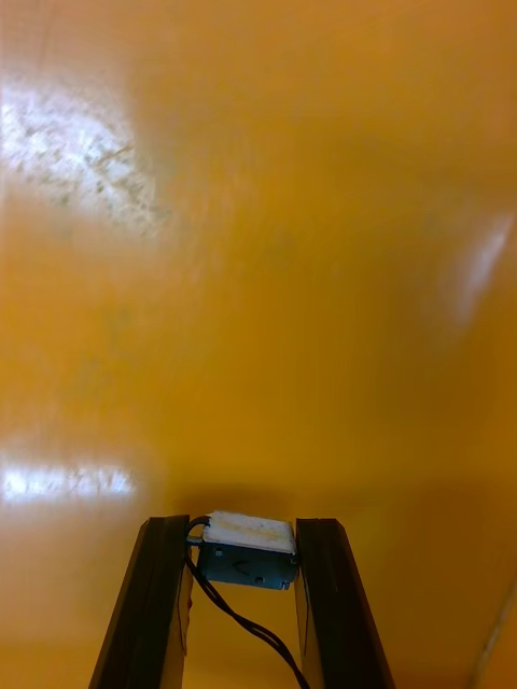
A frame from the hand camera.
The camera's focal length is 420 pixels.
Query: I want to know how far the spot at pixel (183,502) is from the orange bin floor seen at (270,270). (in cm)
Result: 6.4 centimetres
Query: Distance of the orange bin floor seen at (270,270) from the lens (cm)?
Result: 9.5 centimetres
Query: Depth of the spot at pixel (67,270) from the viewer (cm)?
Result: 9.2 centimetres
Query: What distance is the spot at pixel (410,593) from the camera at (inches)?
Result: 4.9 inches
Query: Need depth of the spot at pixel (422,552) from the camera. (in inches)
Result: 4.7 inches
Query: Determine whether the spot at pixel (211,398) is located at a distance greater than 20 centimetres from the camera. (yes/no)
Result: no
